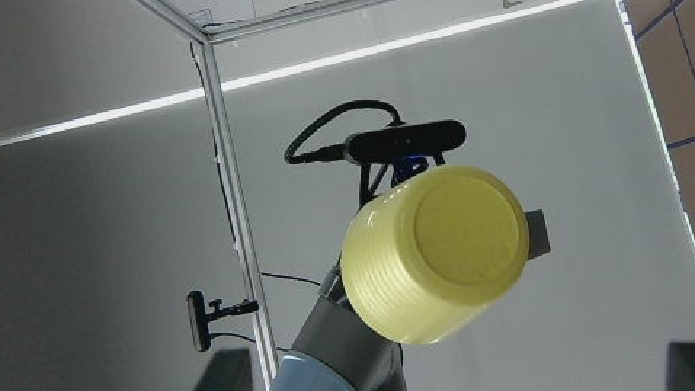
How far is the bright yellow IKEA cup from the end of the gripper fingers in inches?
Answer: 5.6 inches.
